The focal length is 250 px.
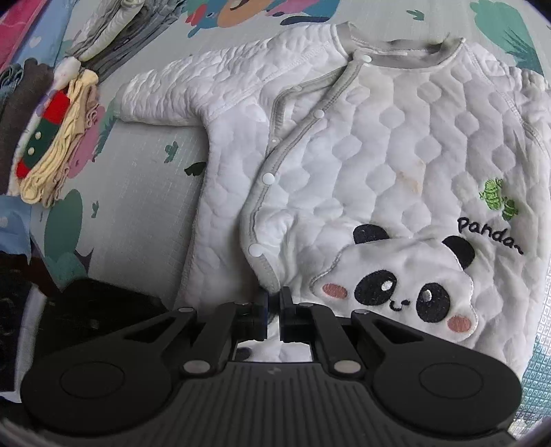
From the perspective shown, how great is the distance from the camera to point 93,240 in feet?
0.985

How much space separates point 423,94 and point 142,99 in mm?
312

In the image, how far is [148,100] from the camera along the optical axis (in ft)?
0.848

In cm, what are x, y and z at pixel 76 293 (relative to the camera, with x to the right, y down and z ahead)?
(-15.3, 4.9, 15.4)

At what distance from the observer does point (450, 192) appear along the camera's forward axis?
0.469 ft

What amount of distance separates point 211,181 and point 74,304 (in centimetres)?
15.2

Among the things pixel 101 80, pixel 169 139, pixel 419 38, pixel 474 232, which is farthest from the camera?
pixel 101 80

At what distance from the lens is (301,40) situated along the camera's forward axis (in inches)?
7.54

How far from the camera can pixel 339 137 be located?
0.181 metres

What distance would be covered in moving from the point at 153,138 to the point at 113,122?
14.0cm

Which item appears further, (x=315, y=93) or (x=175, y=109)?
(x=175, y=109)

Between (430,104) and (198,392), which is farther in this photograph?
(430,104)

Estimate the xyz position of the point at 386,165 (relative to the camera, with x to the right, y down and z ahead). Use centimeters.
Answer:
(8.2, -4.7, 16.5)

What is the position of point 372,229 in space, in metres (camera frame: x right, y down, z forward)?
(0.067, -0.001, 0.161)

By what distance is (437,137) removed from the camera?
0.493ft

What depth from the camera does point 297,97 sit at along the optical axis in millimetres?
200

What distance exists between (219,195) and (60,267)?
382 mm

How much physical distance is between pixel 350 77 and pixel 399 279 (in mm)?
168

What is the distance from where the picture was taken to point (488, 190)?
0.127m

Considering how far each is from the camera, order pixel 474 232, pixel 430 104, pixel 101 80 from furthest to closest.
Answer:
pixel 101 80, pixel 430 104, pixel 474 232

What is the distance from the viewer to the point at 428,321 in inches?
4.69

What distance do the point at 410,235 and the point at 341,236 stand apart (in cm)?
5.2
